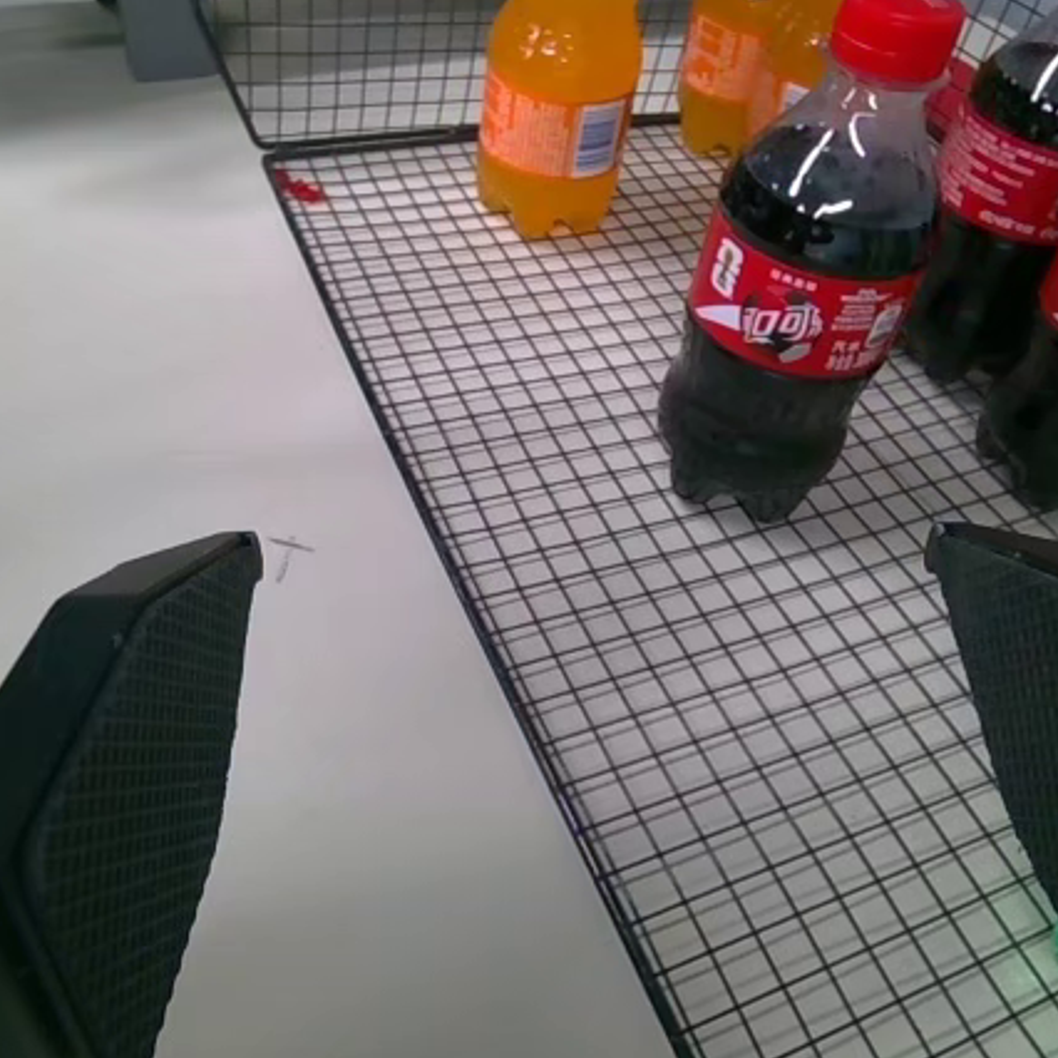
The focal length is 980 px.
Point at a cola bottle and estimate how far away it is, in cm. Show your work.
Position in the image: (820, 234)
Endpoints: (713, 214), (917, 276)
Size in the image = √((917 - 713)² + (276 - 214)²) = 213 px
Real size ≈ 5.8 cm
Depth = focal length · real size / size in the image = 980 · 5.8 / 213 = 26.7 cm
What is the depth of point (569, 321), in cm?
39.1
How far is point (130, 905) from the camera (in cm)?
6.9
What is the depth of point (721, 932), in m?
0.23
